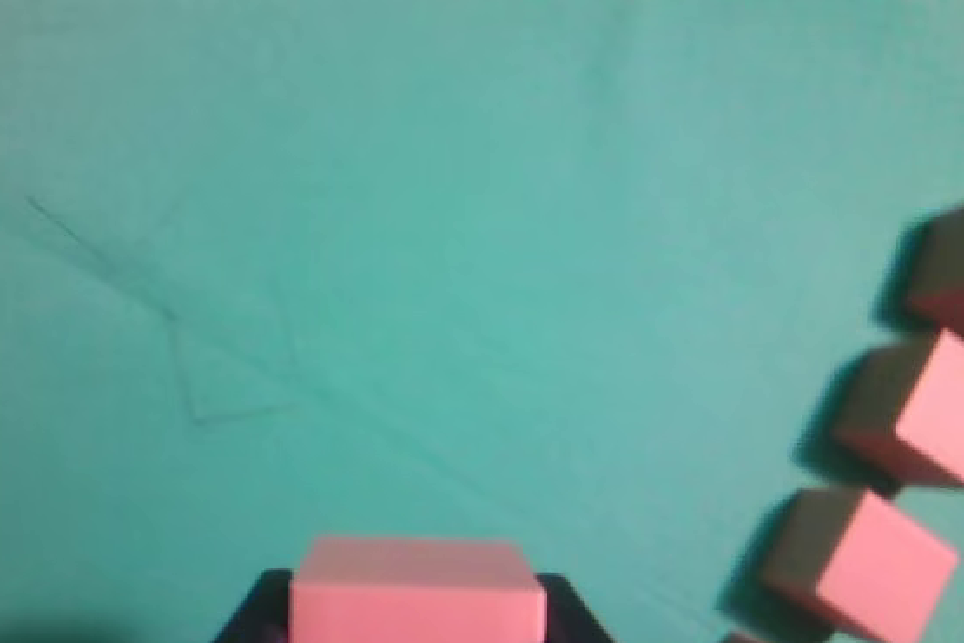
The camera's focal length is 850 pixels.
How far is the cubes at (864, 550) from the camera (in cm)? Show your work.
True size ≈ 3.8 cm
Opposite edges: (826, 622), (889, 503)
Size in the image = sqrt((889 - 826)^2 + (622 - 503)^2) = 135 px
Depth = focal length * true size / size in the image = 850 * 3.8 / 135 = 23.9 cm
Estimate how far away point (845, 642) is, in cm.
25.1
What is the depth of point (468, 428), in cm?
24.1
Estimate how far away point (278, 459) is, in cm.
23.2
